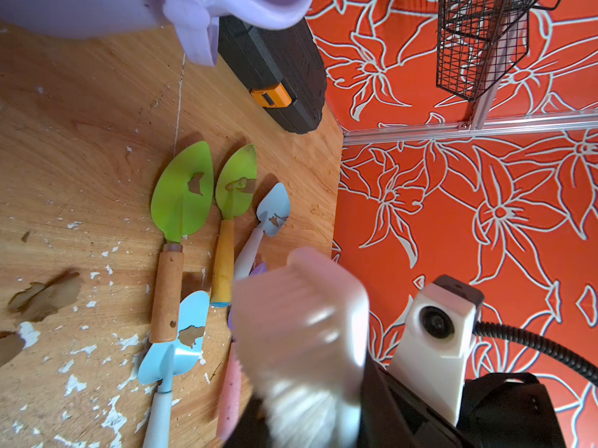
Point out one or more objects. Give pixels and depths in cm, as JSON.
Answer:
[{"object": "green trowels", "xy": [182, 194], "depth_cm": 28.9}]

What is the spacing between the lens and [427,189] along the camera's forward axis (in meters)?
0.740

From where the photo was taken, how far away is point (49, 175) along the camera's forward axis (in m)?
0.195

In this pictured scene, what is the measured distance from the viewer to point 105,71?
0.221 m

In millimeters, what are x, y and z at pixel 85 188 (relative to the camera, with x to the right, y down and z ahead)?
(-170, -27, 213)

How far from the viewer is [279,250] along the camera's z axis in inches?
19.17

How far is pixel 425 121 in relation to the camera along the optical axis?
2.438ft

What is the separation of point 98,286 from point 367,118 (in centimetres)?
75.6

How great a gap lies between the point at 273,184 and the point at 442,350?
1.172ft

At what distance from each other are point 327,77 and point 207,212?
494 mm

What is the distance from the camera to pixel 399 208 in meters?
0.770

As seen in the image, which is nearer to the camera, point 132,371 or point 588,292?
point 132,371

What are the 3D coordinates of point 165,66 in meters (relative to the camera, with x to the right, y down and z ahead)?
(-0.137, -0.154, 0.267)

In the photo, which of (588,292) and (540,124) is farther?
(540,124)

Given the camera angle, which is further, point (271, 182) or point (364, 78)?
point (364, 78)

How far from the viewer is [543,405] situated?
0.187 metres

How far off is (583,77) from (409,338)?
724mm

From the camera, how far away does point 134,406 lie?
259 millimetres
